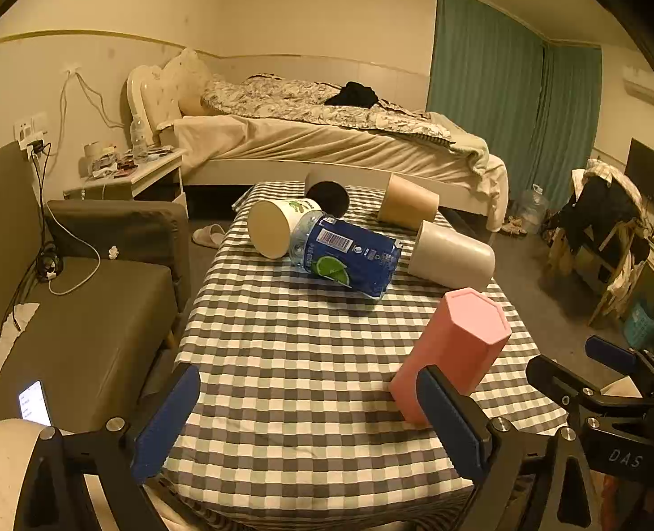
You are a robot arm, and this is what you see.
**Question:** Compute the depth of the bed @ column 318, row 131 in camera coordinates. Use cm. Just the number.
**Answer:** 120.4

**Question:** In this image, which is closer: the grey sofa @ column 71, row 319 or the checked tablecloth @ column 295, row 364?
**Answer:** checked tablecloth

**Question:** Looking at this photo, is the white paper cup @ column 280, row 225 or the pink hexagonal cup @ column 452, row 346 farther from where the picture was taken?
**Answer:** white paper cup

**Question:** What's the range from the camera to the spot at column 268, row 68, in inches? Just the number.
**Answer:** 84.3

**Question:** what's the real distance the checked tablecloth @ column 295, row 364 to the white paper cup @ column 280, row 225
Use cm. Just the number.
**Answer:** 15.8

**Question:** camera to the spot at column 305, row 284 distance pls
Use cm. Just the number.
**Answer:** 30.3

